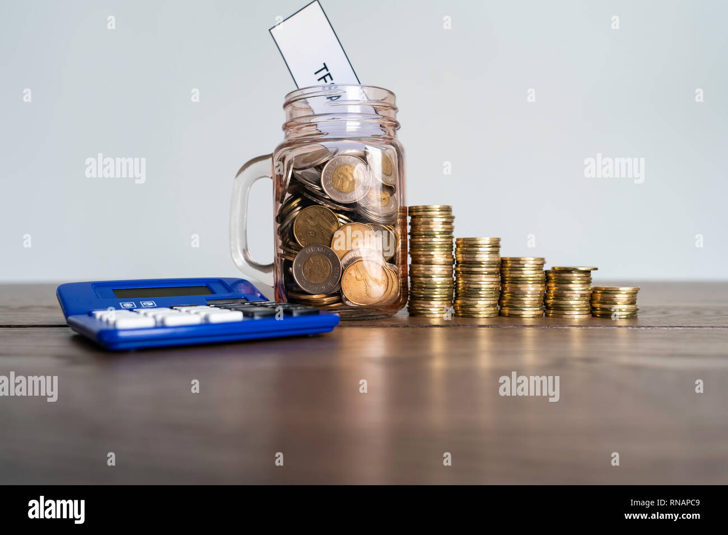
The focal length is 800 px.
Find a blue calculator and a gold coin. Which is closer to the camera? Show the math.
Blue calculator: pixel (182, 313), depth ≈ 36.2 cm
Gold coin: pixel (364, 282), depth ≈ 44.2 cm
Comparison: 36.2 < 44.2
Closer to the camera: blue calculator
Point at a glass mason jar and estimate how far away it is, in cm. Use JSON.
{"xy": [332, 202], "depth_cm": 43.7}
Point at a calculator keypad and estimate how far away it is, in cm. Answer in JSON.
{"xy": [198, 314], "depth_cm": 36.1}
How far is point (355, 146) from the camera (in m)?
0.452
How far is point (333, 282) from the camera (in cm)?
43.6
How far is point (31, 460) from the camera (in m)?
0.254
